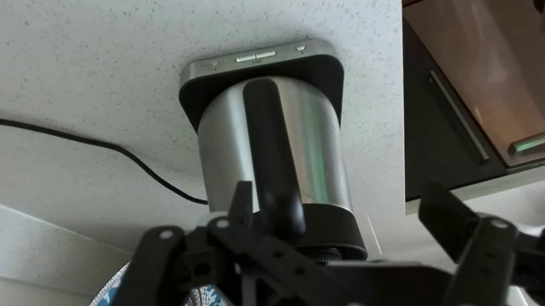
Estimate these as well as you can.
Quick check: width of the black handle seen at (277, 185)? 0.028m
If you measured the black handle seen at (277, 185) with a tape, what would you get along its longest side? 0.124m
